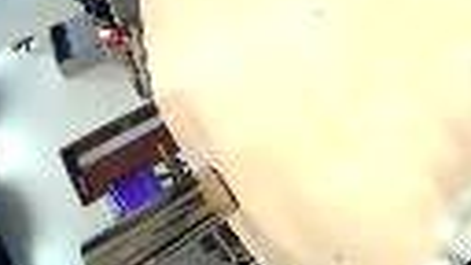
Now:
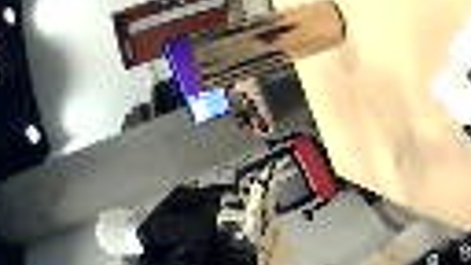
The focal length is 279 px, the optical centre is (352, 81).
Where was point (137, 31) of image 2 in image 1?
[87, 165]
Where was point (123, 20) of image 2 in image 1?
[71, 156]
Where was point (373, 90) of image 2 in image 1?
[283, 260]
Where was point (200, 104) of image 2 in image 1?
hidden
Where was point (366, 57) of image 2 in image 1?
[262, 231]
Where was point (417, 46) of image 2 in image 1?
[293, 239]
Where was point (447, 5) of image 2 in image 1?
[297, 212]
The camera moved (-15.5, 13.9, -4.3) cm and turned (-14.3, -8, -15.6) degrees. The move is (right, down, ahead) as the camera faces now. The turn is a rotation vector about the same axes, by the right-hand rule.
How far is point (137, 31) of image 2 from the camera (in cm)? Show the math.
Match in image 1: (87, 165)
Lens distortion: too large to triangulate
Depth by eye ≈ 339.0 cm
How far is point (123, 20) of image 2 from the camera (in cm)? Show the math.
Match in image 1: (71, 156)
Lens distortion: too large to triangulate
Depth by eye ≈ 325.0 cm
